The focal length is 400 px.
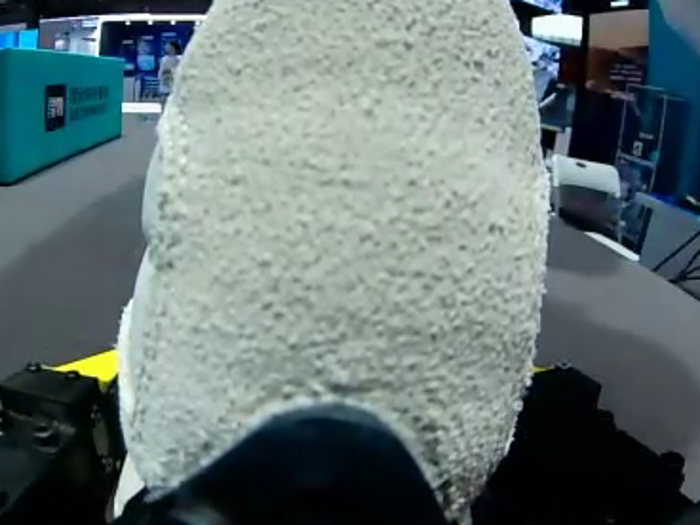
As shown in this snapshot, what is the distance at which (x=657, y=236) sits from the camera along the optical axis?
90.2 cm

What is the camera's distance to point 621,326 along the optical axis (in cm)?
20.9

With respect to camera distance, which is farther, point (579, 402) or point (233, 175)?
point (579, 402)

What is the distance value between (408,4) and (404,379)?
0.053 meters

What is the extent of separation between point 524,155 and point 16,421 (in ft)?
0.322

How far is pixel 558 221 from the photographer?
419mm

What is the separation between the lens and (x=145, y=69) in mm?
4190

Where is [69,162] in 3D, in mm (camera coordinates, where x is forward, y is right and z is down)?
(398, -346, -113)

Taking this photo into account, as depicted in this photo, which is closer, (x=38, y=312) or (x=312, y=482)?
(x=312, y=482)

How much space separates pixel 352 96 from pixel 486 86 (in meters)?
0.020

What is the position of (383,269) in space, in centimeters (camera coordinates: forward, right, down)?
(5.1, 0.4, 0.1)

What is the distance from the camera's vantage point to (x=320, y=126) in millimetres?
50

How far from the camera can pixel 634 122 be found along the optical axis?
6.008 feet

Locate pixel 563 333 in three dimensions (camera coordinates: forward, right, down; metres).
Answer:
(0.200, 0.119, 0.043)

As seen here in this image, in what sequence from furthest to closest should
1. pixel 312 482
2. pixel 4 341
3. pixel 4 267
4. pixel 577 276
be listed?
pixel 577 276, pixel 4 267, pixel 4 341, pixel 312 482

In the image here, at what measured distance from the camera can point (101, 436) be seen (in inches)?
2.60

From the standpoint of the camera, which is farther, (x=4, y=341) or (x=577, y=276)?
(x=577, y=276)

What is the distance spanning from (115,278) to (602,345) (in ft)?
0.879

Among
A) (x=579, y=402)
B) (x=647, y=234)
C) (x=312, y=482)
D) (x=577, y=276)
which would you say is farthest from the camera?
(x=647, y=234)

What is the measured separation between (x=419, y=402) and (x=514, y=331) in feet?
0.056

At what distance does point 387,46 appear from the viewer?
5.0 centimetres

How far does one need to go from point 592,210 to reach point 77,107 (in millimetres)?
2087

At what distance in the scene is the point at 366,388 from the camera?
0.170 feet
